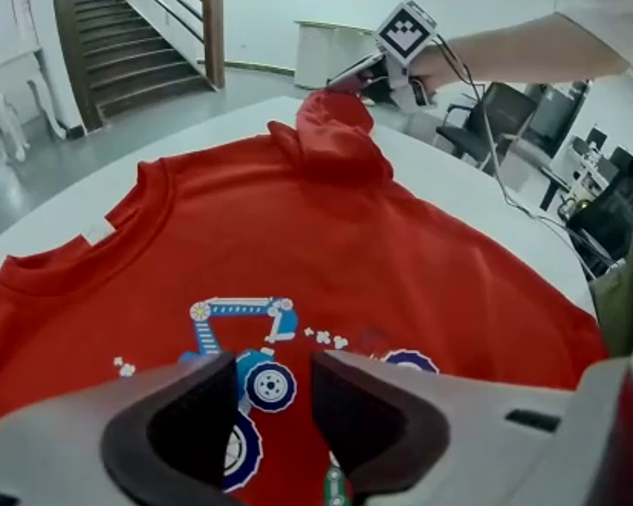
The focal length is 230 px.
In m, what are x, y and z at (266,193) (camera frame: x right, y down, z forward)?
(-0.042, -0.051, 0.190)

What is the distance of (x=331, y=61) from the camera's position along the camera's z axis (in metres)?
2.350

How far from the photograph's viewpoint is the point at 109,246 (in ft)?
0.385

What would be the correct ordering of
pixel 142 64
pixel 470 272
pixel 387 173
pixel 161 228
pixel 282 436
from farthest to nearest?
1. pixel 142 64
2. pixel 387 173
3. pixel 470 272
4. pixel 161 228
5. pixel 282 436

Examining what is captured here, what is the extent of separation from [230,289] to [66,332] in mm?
105

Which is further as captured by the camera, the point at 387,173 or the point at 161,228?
the point at 387,173

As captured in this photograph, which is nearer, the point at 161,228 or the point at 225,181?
the point at 161,228

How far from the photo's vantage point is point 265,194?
0.189 metres

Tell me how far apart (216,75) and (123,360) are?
2802mm

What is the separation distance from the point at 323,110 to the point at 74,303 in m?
0.365

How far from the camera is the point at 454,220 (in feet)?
0.673

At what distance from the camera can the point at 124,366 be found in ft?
0.282

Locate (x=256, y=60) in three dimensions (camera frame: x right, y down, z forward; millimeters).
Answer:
(-780, -2875, 2710)

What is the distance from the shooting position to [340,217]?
18.7 cm

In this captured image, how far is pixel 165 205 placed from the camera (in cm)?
15.5

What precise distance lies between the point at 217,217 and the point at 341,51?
3.152 m

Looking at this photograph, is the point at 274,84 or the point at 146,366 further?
the point at 274,84

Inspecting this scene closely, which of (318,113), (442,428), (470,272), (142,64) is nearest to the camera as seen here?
(442,428)

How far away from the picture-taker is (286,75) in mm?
2786

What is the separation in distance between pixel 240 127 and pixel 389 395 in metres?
0.330

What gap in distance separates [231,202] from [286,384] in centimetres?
13.9

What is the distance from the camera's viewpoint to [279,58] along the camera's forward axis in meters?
2.610

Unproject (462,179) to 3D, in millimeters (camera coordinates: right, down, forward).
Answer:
(213, -102, 307)
